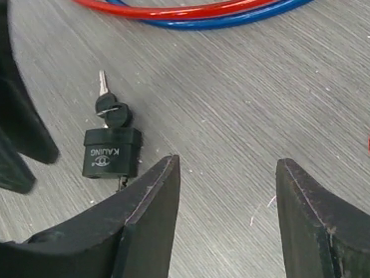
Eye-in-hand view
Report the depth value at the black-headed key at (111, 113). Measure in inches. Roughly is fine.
Somewhere near 16in.

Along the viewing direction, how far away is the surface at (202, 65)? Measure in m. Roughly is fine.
0.41m from the camera.

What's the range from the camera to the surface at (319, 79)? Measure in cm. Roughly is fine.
About 35cm.

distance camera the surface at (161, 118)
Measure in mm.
It's 415mm away.

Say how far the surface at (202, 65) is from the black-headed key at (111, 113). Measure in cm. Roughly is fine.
My estimate is 11cm.

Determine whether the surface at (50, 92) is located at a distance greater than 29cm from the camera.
Yes

